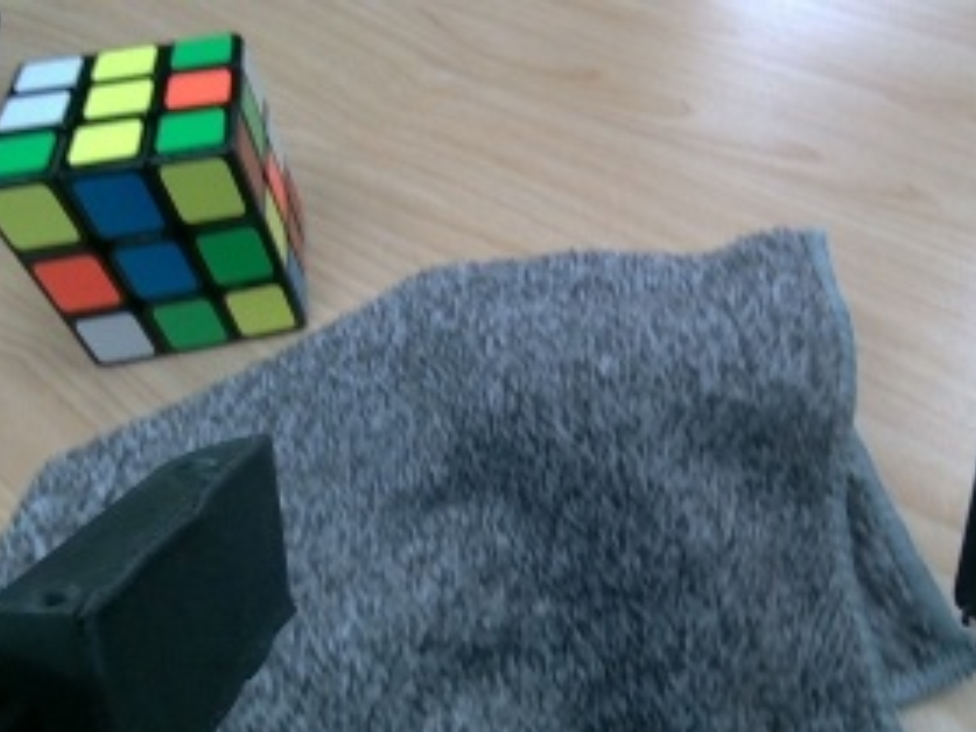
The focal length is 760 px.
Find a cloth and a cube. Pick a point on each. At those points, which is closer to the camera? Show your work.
Cloth: pixel (571, 527), depth ≈ 14.0 cm
Cube: pixel (141, 194), depth ≈ 16.6 cm
Compare the depths: 14.0 < 16.6
Closer: cloth
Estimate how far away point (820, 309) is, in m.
0.151
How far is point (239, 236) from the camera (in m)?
0.181
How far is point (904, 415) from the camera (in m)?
0.185
